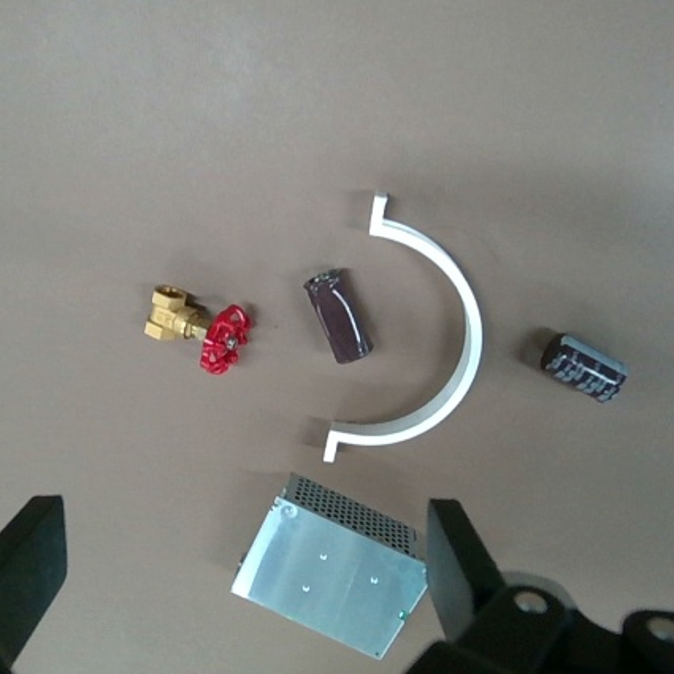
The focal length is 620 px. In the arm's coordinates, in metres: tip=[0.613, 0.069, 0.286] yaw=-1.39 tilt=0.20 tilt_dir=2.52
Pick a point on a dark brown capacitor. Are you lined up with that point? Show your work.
Dark brown capacitor: at (327, 289)
Going straight down, the gripper lands at: (325, 301)
Gap right in the image ≈ 0.002 m
Gap up in the image ≈ 0.009 m
Image right, in the arm's axes = (cos(yaw), sin(yaw)) = (cos(-1.39), sin(-1.39)) = (0.180, -0.984)
Image up, in the arm's axes = (-sin(yaw), cos(yaw)) = (0.984, 0.180)
Move = gap right · image right + gap up · image up = 0.002 · (0.180, -0.984) + 0.009 · (0.984, 0.180) = (0.009, 0.000) m
Target = tip + move = (0.613, 0.069) + (0.009, 0.000) = (0.622, 0.069) m
Distance to move = √(0.009² + 0.000²) = 0.009 m
Lined up (within 0.02 m)? 0.009 < 0.02, so yes
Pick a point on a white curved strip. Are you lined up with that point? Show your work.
White curved strip: at (368, 435)
Going straight down, the gripper lands at: (325, 301)
Gap right in the image ≈ 0.030 m
Gap up in the image ≈ -0.100 m
Image right, in the arm's axes = (cos(yaw), sin(yaw)) = (cos(-1.39), sin(-1.39)) = (0.180, -0.984)
Image up, in the arm's axes = (-sin(yaw), cos(yaw)) = (0.984, 0.180)
Move = gap right · image right + gap up · image up = 0.030 · (0.180, -0.984) + (-0.100) · (0.984, 0.180) = (-0.093, -0.048) m
Target = tip + move = (0.613, 0.069) + (-0.093, -0.048) = (0.520, 0.021) m
Distance to move = √((-0.093)² + (-0.048)²) = 0.105 m
Lined up (within 0.02 m)? 0.105 ≥ 0.02, so no
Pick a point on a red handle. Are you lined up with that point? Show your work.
Red handle: at (227, 332)
Going straight down, the gripper lands at: (325, 301)
Gap right in the image ≈ -0.066 m
Gap up in the image ≈ -0.018 m
Image right, in the arm's axes = (cos(yaw), sin(yaw)) = (cos(-1.39), sin(-1.39)) = (0.180, -0.984)
Image up, in the arm's axes = (-sin(yaw), cos(yaw)) = (0.984, 0.180)
Move = gap right · image right + gap up · image up = -0.066 · (0.180, -0.984) + (-0.018) · (0.984, 0.180) = (-0.030, 0.062) m
Target = tip + move = (0.613, 0.069) + (-0.030, 0.062) = (0.583, 0.131) m
Distance to move = √((-0.030)² + 0.062²) = 0.069 m
Lined up (within 0.02 m)? 0.069 ≥ 0.02, so no
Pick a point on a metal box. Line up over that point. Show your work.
Metal box: at (330, 563)
Going straight down, the gripper lands at: (325, 301)
Gap right in the image ≈ 0.004 m
Gap up in the image ≈ -0.200 m
Image right, in the arm's axes = (cos(yaw), sin(yaw)) = (cos(-1.39), sin(-1.39)) = (0.180, -0.984)
Image up, in the arm's axes = (-sin(yaw), cos(yaw)) = (0.984, 0.180)
Move = gap right · image right + gap up · image up = 0.004 · (0.180, -0.984) + (-0.200) · (0.984, 0.180) = (-0.196, -0.040) m
Target = tip + move = (0.613, 0.069) + (-0.196, -0.040) = (0.417, 0.029) m
Distance to move = √((-0.196)² + (-0.040)²) = 0.200 m
Lined up to begin with (within 0.02 m)? 0.200 ≥ 0.02, so no
